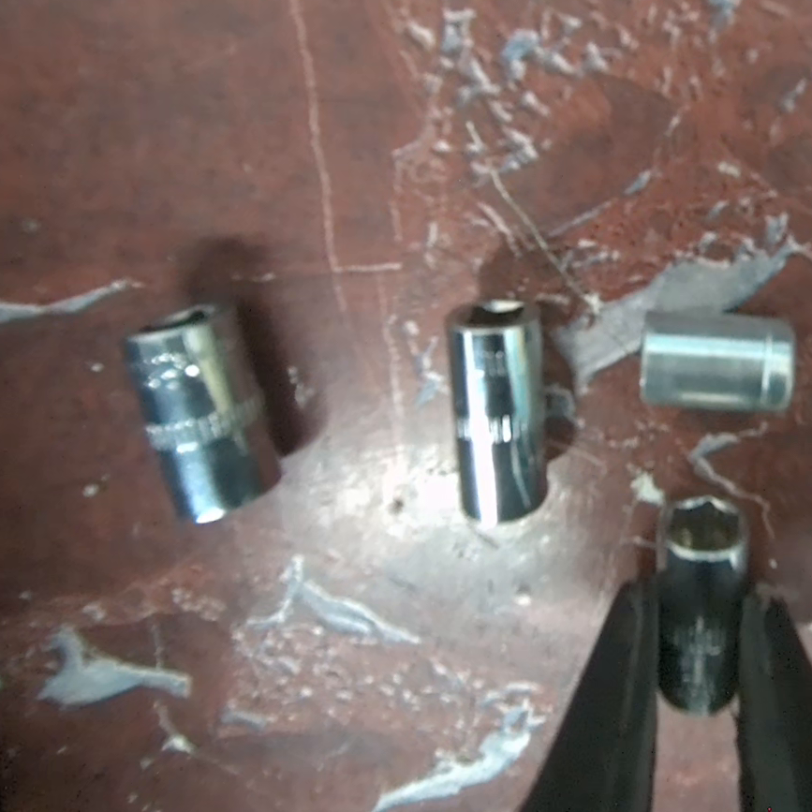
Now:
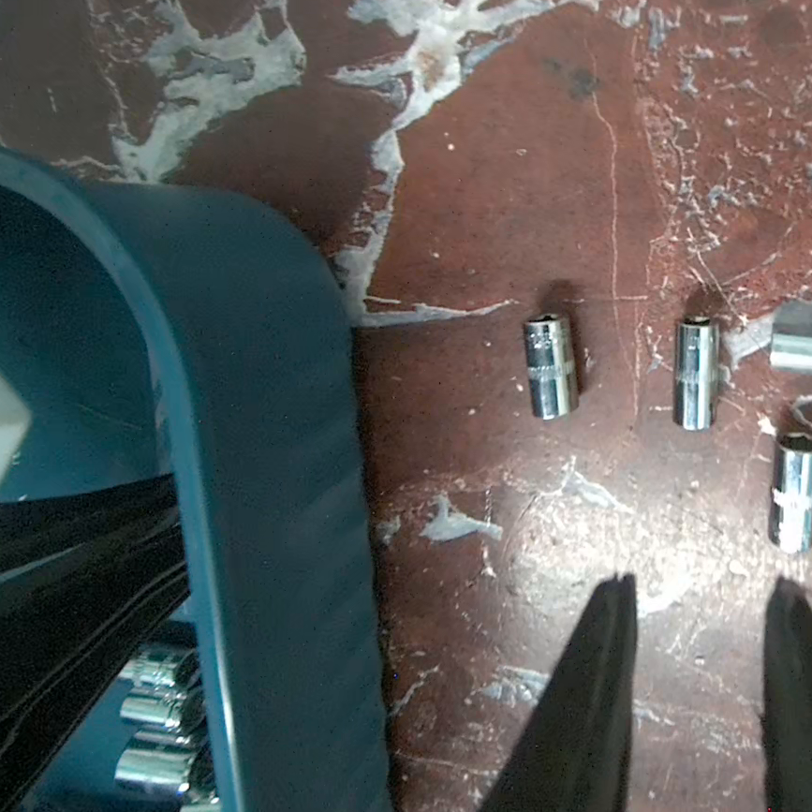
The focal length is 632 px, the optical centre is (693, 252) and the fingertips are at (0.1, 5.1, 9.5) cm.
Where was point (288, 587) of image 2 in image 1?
out of view
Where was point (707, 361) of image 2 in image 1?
[524, 386]
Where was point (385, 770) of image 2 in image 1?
out of view
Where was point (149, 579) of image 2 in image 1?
out of view
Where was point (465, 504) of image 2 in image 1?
[113, 644]
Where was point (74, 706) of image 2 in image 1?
out of view
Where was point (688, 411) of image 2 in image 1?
[486, 494]
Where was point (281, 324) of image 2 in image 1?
out of view
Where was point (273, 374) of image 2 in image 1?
out of view
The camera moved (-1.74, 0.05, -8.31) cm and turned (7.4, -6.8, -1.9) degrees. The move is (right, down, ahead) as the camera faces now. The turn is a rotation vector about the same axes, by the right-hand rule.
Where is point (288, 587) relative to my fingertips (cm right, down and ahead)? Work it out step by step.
Match in image 1: out of view, so can't triangulate
Depth ≈ 14.5 cm
Right of the camera ≈ -9.3 cm
Down from the camera ≈ 7.2 cm
From the fingertips = (right, down, depth) - fingertips = (-9.3, 7.2, 14.5) - (0.1, 5.1, 9.5) = (-9.4, 2.1, 5.0) cm
Between the fingers? no
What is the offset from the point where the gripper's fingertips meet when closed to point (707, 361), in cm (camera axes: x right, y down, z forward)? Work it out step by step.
Match in image 1: (524, 386)
Lens distortion: small
Without the rotation = (524, 386) rotated by (-7.4, 6.8, 1.9) degrees = (592, 465)
Shift in x = 592 - 707 = -115 px
Pixels from centre = 592 - 693 = -101 px
Depth = (focal length · move right - pixels from centre · move ahead) / shift = (632 · (-1.74) - (-101) · (-8.31)) / (-115) = (-1099.68 - 839.31) / (-115) = -1938.99 / (-115) = 16.9 cm
Right of the camera ≈ 0.4 cm
Down from the camera ≈ 2.7 cm
From the fingertips = (right, down, depth) - fingertips = (0.4, 2.7, 16.9) - (0.1, 5.1, 9.5) = (0.3, -2.4, 7.4) cm
Between the fingers? no
